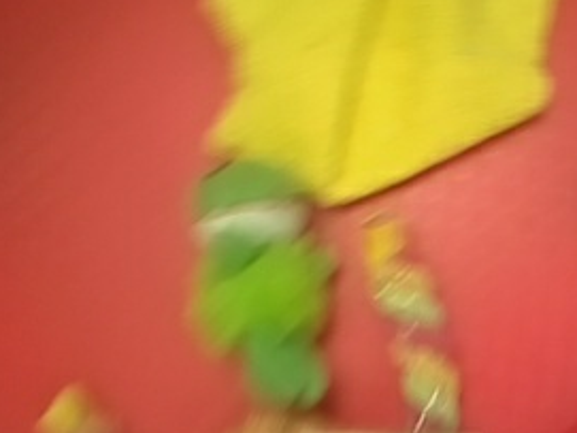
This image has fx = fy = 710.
Let me check the distance from the spot at pixel (x=418, y=13) to the spot at pixel (x=465, y=184). I need it in m. Round it. Format: JSON
Answer: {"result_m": 0.06}
Estimate, in the real 3D scene, the distance from the spot at pixel (x=324, y=186) to the spot at pixel (x=120, y=259). I need it in m. Round it. Format: JSON
Answer: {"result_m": 0.08}
Work out how far the spot at pixel (x=250, y=65) is from the camera's viewpoint. I need it in m. Round it. Format: JSON
Answer: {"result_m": 0.24}
